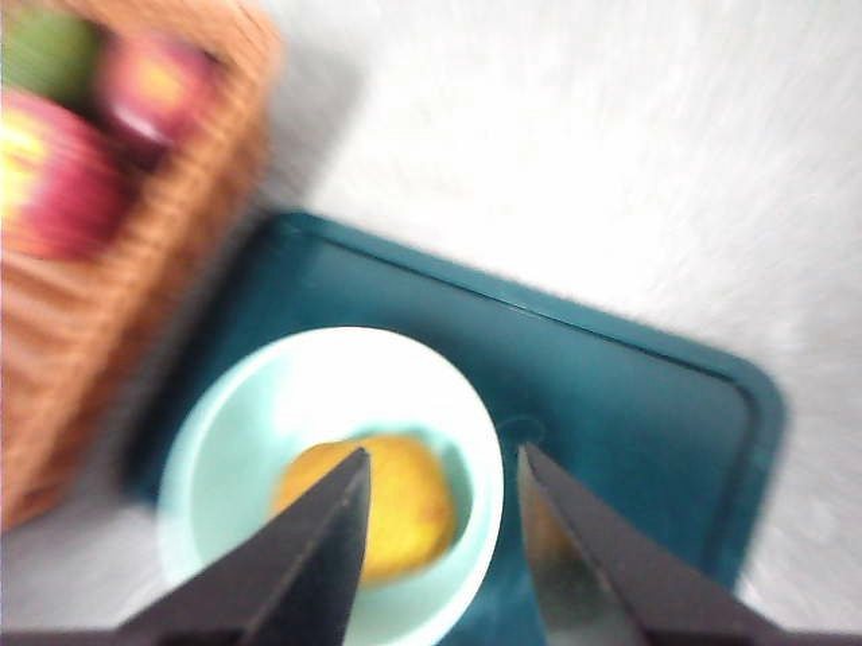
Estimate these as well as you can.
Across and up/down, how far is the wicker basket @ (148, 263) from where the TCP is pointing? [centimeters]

Left by 12.5 cm, up by 0.1 cm

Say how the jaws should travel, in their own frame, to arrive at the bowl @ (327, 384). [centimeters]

Left by 5.0 cm, down by 4.8 cm, forward by 13.1 cm

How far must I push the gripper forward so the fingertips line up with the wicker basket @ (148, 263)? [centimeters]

14.7 cm

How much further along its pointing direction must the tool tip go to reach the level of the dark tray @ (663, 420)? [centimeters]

11.9 cm

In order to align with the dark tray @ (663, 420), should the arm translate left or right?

Right

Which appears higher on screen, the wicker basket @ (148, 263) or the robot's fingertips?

The wicker basket @ (148, 263)

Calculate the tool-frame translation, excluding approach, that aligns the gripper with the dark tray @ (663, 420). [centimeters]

Right by 9.2 cm, down by 5.9 cm

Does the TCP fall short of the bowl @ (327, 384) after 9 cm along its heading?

Yes

